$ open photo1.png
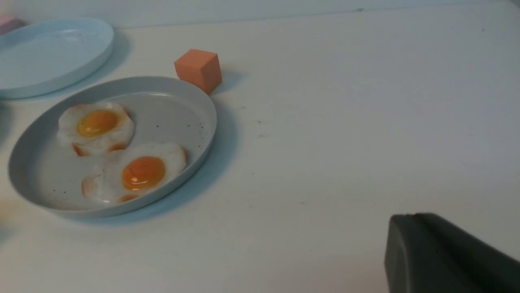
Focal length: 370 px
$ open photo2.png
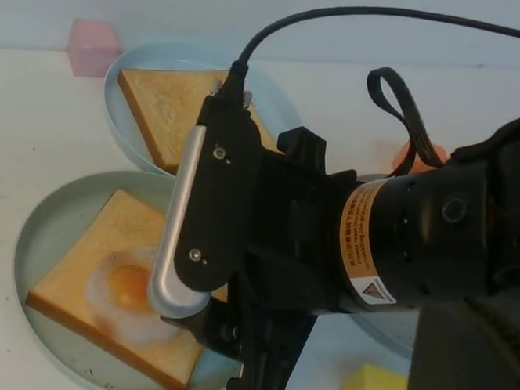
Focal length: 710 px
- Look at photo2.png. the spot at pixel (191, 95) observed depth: 62.3 cm
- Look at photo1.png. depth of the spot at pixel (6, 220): 30.2 cm
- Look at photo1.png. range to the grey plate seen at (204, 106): 37.6 cm
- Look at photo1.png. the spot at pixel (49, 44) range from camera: 52.7 cm
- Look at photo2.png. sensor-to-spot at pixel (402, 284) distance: 28.1 cm
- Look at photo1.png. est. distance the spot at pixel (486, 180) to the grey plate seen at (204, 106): 26.2 cm
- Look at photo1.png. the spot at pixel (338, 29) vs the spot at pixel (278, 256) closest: the spot at pixel (278, 256)
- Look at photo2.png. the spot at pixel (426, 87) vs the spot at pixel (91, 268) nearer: the spot at pixel (91, 268)
